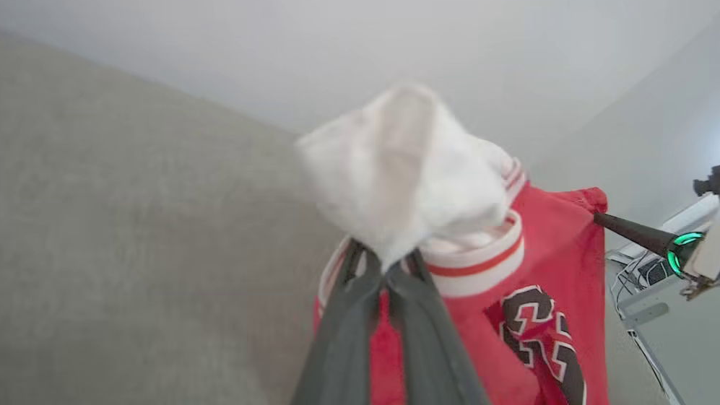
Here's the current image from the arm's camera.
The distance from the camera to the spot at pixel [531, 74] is 534 millimeters.
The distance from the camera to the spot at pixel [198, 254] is 228 millimeters.
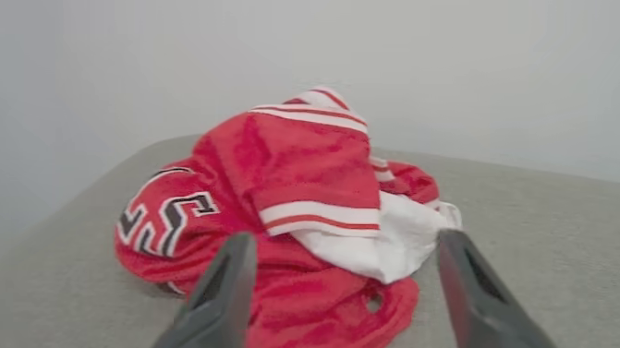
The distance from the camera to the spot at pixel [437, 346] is 252 millimeters.
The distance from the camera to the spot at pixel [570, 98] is 560 millimeters.
